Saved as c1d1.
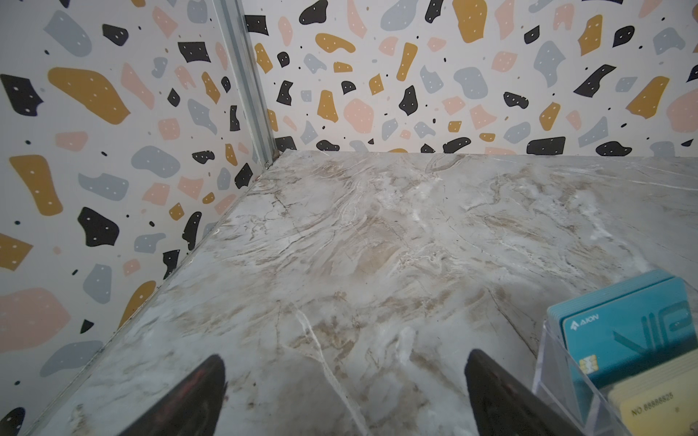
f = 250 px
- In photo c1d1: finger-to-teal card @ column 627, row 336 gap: 16 cm
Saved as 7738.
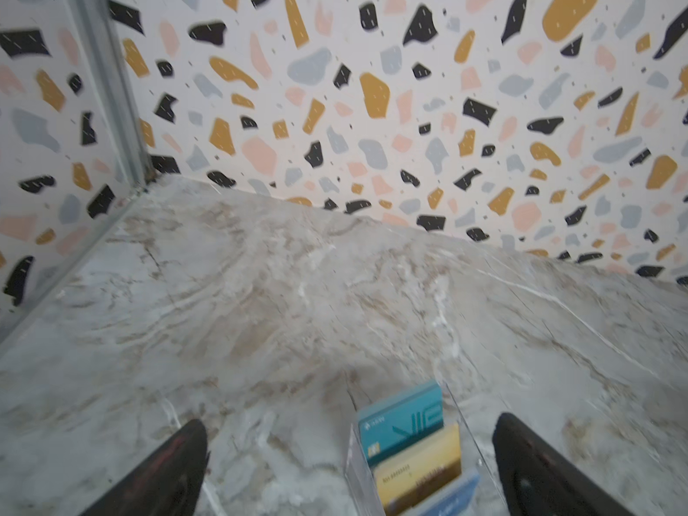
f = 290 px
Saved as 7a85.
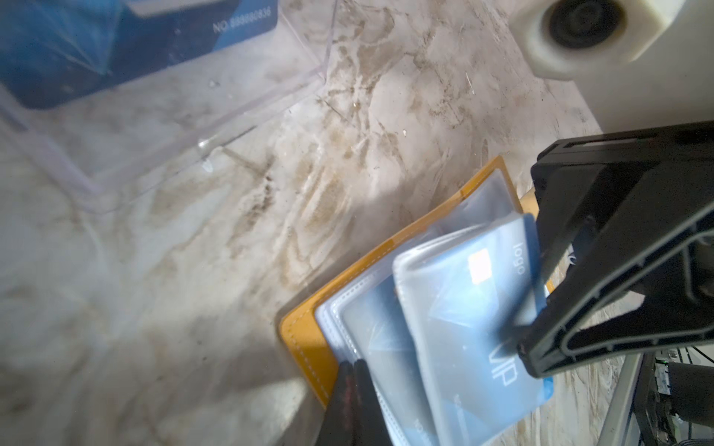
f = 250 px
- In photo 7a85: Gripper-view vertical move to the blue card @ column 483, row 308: up
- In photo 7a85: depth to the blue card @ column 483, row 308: 9 cm
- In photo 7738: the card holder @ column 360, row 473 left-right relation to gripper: right
